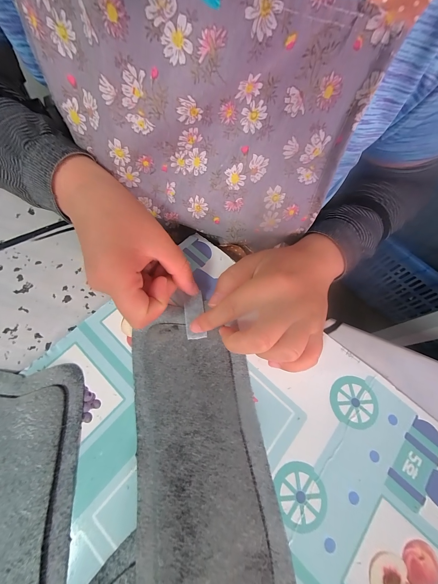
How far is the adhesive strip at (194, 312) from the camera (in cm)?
21.5
